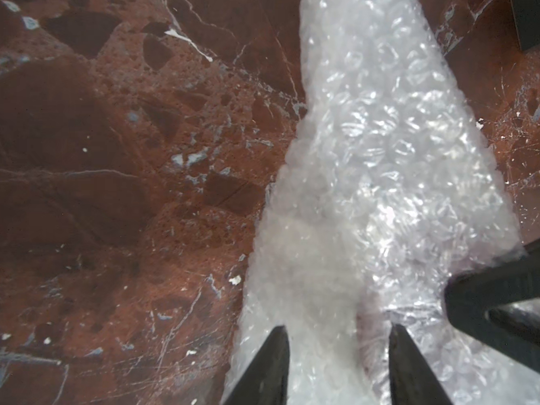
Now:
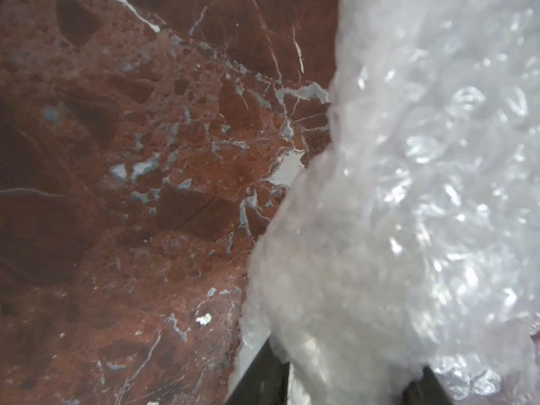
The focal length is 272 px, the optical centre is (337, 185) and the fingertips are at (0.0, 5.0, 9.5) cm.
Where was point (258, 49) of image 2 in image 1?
[280, 75]
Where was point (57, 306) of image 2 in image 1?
[124, 263]
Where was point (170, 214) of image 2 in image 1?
[213, 193]
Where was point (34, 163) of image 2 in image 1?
[118, 151]
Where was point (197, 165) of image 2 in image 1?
[234, 157]
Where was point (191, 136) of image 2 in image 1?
[231, 135]
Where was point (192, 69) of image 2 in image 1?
[233, 88]
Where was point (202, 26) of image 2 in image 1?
[242, 58]
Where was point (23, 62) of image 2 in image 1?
[118, 80]
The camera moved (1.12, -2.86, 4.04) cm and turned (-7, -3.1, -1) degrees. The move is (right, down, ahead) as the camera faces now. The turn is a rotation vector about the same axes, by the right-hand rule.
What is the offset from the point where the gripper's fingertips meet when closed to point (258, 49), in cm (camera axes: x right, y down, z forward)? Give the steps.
Same point in image 1: (280, 75)
Lens distortion: small
Corrected for the turn = (280, 75) rotated by (7, 3.1, 1) degrees = (295, 35)
Parallax in x = 295 - 258 = 37 px
Pixels from centre = 295 - 337 = -42 px
Depth = (focal length * move right - pixels from centre * move ahead) / parallax = (272 * 1.12 - (-42) * 4.04) / 37 = (304.64 - (-169.68)) / 37 = 474.32 / 37 = 12.8 cm
Right of the camera ~ -3.7 cm
Down from the camera ~ -6.0 cm
From the fingertips = (right, down, depth) - fingertips = (-3.7, -6.0, 12.8) - (0.0, 5.0, 9.5) = (-3.7, -11.0, 3.3) cm
If I closed now, would that point be between the fingertips? no
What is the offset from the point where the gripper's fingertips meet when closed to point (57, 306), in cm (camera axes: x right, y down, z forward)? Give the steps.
Same point in image 1: (124, 263)
Lens distortion: small
Corrected for the turn = (124, 263) rotated by (7, 3.1, 1) degrees = (151, 222)
Parallax in x = 151 - 57 = 94 px
Pixels from centre = 151 - 337 = -186 px
Depth = (focal length * move right - pixels from centre * move ahead) / parallax = (272 * 1.12 - (-186) * 4.04) / 94 = (304.64 - (-751.44)) / 94 = 1056.08 / 94 = 11.2 cm
Right of the camera ~ -11.6 cm
Down from the camera ~ 4.7 cm
From the fingertips = (right, down, depth) - fingertips = (-11.6, 4.7, 11.2) - (0.0, 5.0, 9.5) = (-11.6, -0.3, 1.7) cm
If I closed now, would that point be between the fingertips? no
